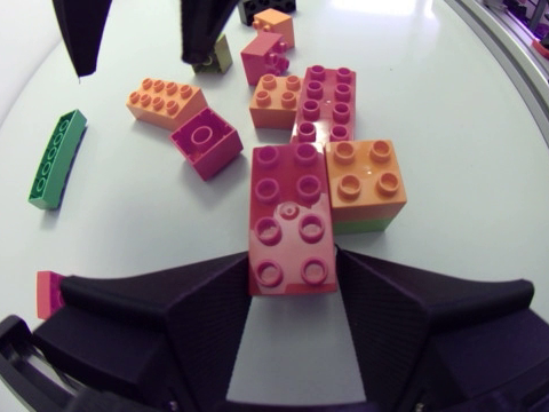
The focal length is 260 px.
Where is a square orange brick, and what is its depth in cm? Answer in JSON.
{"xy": [365, 176], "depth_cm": 10.6}
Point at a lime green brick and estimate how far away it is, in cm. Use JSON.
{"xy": [217, 63], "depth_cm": 18.8}
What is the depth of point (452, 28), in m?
0.231
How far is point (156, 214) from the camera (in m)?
0.144
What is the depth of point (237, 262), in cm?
7.7
